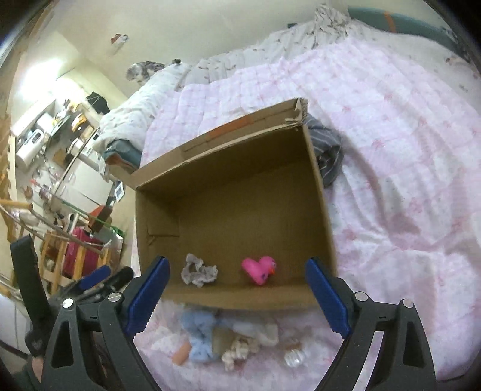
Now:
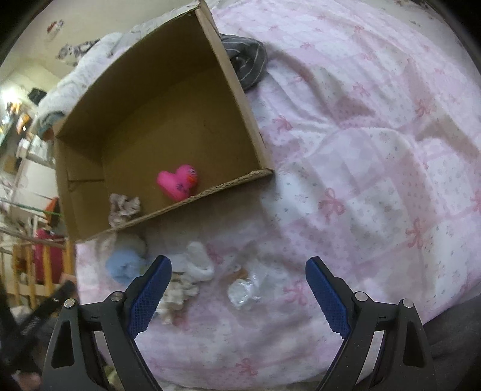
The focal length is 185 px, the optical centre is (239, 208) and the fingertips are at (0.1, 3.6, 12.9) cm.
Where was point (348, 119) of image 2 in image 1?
[400, 234]
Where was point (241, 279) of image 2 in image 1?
[297, 350]
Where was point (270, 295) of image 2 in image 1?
[313, 361]
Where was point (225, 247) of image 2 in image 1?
[289, 325]
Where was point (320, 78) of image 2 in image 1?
[385, 190]
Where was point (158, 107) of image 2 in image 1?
[243, 189]
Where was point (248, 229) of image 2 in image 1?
[309, 317]
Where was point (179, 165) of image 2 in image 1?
[262, 255]
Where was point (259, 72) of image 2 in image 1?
[336, 173]
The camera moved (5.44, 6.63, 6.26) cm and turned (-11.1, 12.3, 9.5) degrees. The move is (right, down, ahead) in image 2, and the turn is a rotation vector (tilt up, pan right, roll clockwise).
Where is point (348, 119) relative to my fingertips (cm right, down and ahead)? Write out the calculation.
Match in image 1: (400, 234)
Lens distortion: too large to triangulate
Estimated depth ≈ 17.2 cm
Right of the camera ≈ 12.9 cm
Down from the camera ≈ -10.5 cm
Offset = (right, down, depth) - fingertips = (12.9, -10.5, 17.2) - (0.1, 3.6, 12.9) = (12.8, -14.1, 4.3) cm
Between the fingers? no
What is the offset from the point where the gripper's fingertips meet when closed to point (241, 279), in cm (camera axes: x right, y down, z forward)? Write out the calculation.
Match in image 1: (297, 350)
Lens distortion: too large to triangulate
Estimated depth ≈ 15.9 cm
Right of the camera ≈ 0.2 cm
Down from the camera ≈ 6.4 cm
Offset = (right, down, depth) - fingertips = (0.2, 6.4, 15.9) - (0.1, 3.6, 12.9) = (0.1, 2.8, 3.0) cm
Between the fingers? no
